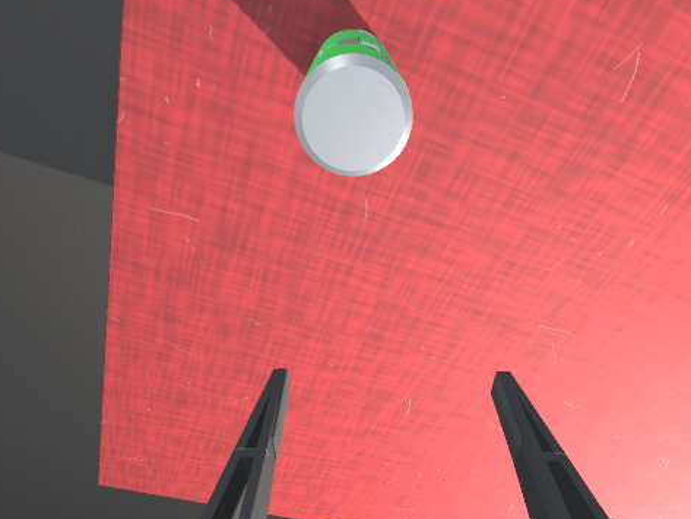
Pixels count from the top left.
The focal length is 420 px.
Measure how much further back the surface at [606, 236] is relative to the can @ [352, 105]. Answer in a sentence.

The surface at [606, 236] is farther by 18 cm.

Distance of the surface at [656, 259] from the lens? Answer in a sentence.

I'd estimate 38 cm.

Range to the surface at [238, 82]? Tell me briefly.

Roughly 30 cm from the viewpoint.

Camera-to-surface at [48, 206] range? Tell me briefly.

Roughly 141 cm.

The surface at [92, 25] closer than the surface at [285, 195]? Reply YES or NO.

NO

